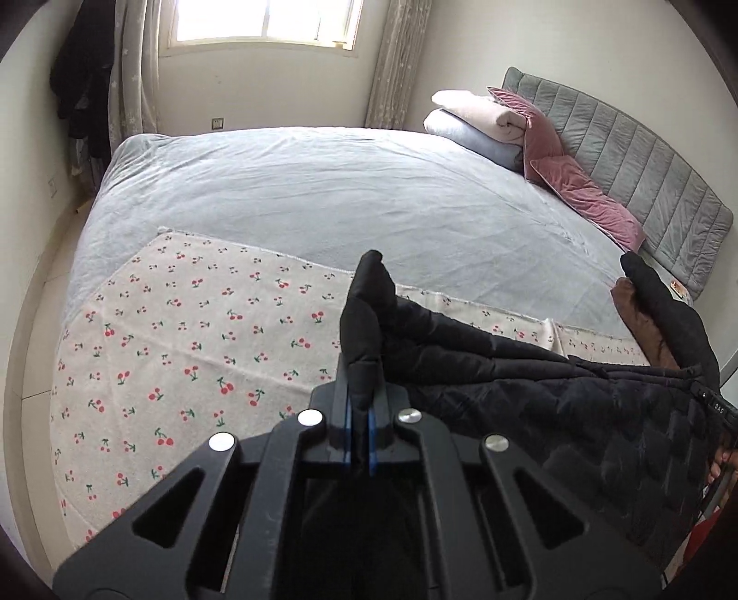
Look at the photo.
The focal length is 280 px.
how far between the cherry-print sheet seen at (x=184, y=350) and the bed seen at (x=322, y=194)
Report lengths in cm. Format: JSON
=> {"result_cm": 40.3}
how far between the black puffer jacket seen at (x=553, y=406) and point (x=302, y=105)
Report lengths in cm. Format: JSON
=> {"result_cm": 224.2}
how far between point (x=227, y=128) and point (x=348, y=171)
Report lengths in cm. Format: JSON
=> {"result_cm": 152.1}
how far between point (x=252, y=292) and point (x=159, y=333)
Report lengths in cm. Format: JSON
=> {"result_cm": 11.7}
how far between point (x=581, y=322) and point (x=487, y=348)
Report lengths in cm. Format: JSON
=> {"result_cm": 34.7}
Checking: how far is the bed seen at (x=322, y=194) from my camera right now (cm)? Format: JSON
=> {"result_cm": 53.2}
